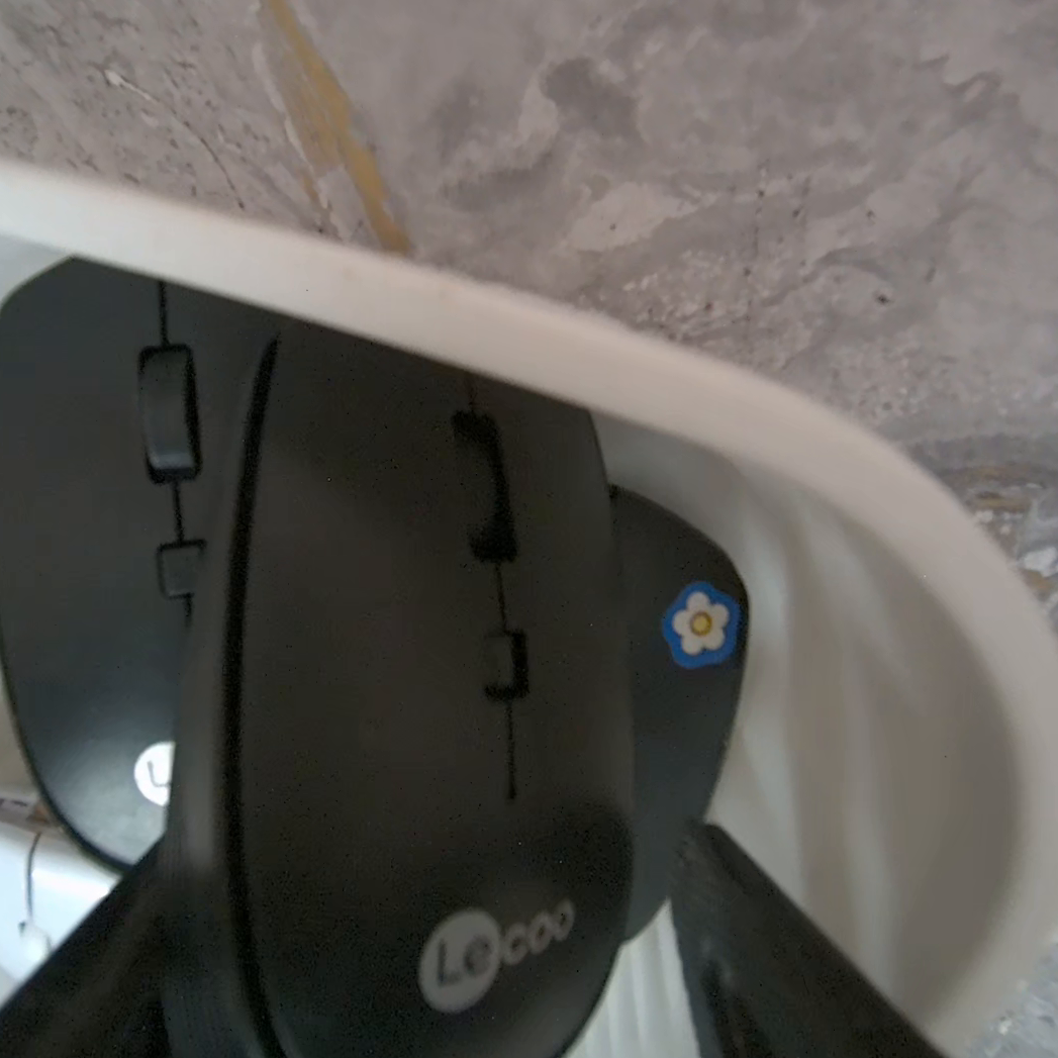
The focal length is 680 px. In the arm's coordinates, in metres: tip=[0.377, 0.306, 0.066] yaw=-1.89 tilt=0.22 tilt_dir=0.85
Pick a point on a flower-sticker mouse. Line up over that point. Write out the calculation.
Flower-sticker mouse: pixel (700, 619)
Going straight down, the gripper lands at: (505, 632)
Error right in the image ≈ 0.035 m
Error up in the image ≈ 0.021 m
Image right, in the arm's axes = (cos(yaw), sin(yaw)) = (cos(-1.89), sin(-1.89)) = (-0.314, -0.949)
Image up, in the arm's axes = (-sin(yaw), cos(yaw)) = (0.949, -0.314)
Move = error right × image right + error up × image up = 0.035 × (-0.314, -0.949) + 0.021 × (0.949, -0.314) = (0.009, -0.040) m
Goal = tip + move = (0.377, 0.306) + (0.009, -0.040) = (0.386, 0.266) m
Length of the move = √(0.009² + (-0.040)²) = 0.041 m
Lined up to begin with (within 0.02 m)? 0.041 ≥ 0.02, so no
